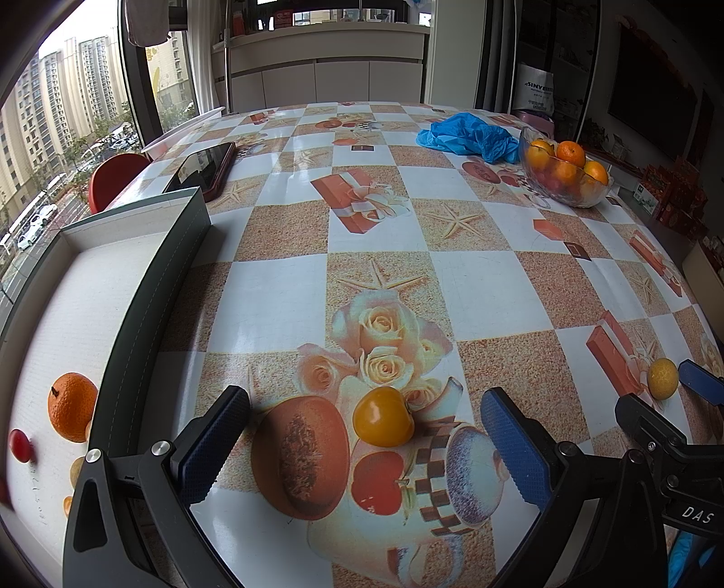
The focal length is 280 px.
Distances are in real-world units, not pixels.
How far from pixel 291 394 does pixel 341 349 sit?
32 mm

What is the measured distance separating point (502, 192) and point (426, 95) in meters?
1.40

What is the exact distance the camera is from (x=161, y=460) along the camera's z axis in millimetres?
54

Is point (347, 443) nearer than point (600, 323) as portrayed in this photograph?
Yes

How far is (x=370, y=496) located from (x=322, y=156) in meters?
0.30

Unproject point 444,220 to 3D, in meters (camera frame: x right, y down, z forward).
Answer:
(0.059, -0.066, 0.194)

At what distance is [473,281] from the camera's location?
157 millimetres

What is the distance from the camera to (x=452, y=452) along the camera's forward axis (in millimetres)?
100

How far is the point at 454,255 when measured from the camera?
0.17m

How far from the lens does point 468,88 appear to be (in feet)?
3.45

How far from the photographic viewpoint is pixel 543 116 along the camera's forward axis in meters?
1.11

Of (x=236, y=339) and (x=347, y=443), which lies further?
(x=236, y=339)

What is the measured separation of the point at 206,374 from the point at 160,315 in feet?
0.16

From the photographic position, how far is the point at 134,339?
0.10 m

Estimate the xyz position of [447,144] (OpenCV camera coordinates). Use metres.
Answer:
(0.098, -0.195, 0.280)

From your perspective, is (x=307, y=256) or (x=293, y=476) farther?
(x=307, y=256)

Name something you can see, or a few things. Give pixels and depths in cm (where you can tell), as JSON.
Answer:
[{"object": "small yellow-orange fruit", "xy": [383, 417], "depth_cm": 9.2}, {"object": "white tray", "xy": [174, 253], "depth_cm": 14.1}, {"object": "small red fruit", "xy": [20, 445]}, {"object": "table", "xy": [393, 212], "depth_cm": 19.9}]

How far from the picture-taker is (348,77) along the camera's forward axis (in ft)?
3.60
